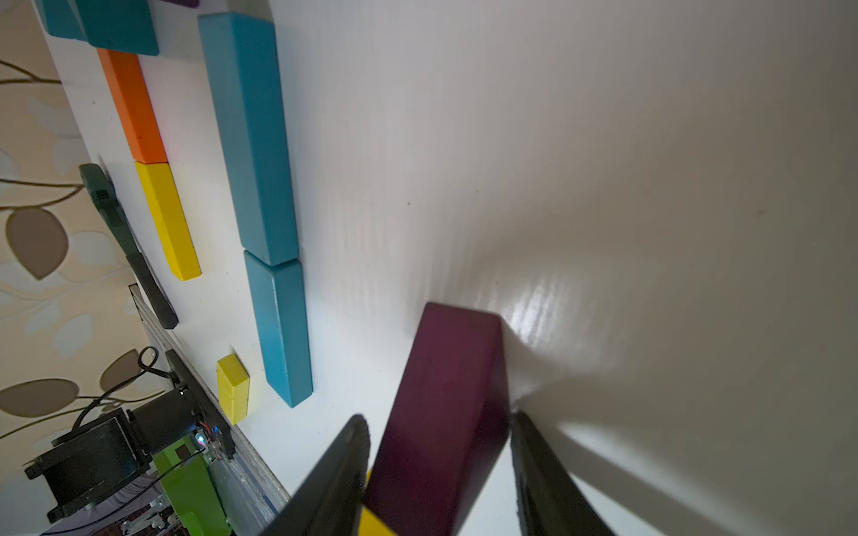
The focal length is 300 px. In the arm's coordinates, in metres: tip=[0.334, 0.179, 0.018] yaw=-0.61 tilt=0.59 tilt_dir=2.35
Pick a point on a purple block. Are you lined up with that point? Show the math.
Purple block: pixel (448, 423)
Going straight down, the gripper lands at: (436, 434)
Gap right in the image ≈ 0.007 m
Gap up in the image ≈ 0.013 m
Image right, in the arm's axes = (cos(yaw), sin(yaw)) = (cos(-0.61), sin(-0.61)) = (0.820, -0.573)
Image up, in the arm's axes = (-sin(yaw), cos(yaw)) = (0.573, 0.820)
Move = gap right × image right + gap up × image up = 0.007 × (0.820, -0.573) + 0.013 × (0.573, 0.820) = (0.013, 0.007) m
New position = tip + move = (0.334, 0.179) + (0.013, 0.007) = (0.347, 0.186) m
Length of the move = √(0.013² + 0.007²) = 0.015 m
Lined up (within 0.02 m)? 0.015 < 0.02, so yes
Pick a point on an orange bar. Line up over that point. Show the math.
Orange bar: pixel (120, 64)
Going straight down, the gripper lands at: (436, 434)
Gap right in the image ≈ -0.243 m
Gap up in the image ≈ 0.122 m
Image right, in the arm's axes = (cos(yaw), sin(yaw)) = (cos(-0.61), sin(-0.61)) = (0.820, -0.573)
Image up, in the arm's axes = (-sin(yaw), cos(yaw)) = (0.573, 0.820)
Move = gap right × image right + gap up × image up = -0.243 × (0.820, -0.573) + 0.122 × (0.573, 0.820) = (-0.129, 0.239) m
New position = tip + move = (0.334, 0.179) + (-0.129, 0.239) = (0.205, 0.418) m
Length of the move = √((-0.129)² + 0.239²) = 0.272 m
Already lined up (within 0.02 m)? 0.272 ≥ 0.02, so no
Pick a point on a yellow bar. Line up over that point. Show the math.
Yellow bar: pixel (156, 175)
Going straight down, the gripper lands at: (436, 434)
Gap right in the image ≈ -0.250 m
Gap up in the image ≈ 0.059 m
Image right, in the arm's axes = (cos(yaw), sin(yaw)) = (cos(-0.61), sin(-0.61)) = (0.820, -0.573)
Image up, in the arm's axes = (-sin(yaw), cos(yaw)) = (0.573, 0.820)
Move = gap right × image right + gap up × image up = -0.250 × (0.820, -0.573) + 0.059 × (0.573, 0.820) = (-0.171, 0.192) m
New position = tip + move = (0.334, 0.179) + (-0.171, 0.192) = (0.163, 0.371) m
Length of the move = √((-0.171)² + 0.192²) = 0.257 m
Already lined up (within 0.02 m)? 0.257 ≥ 0.02, so no
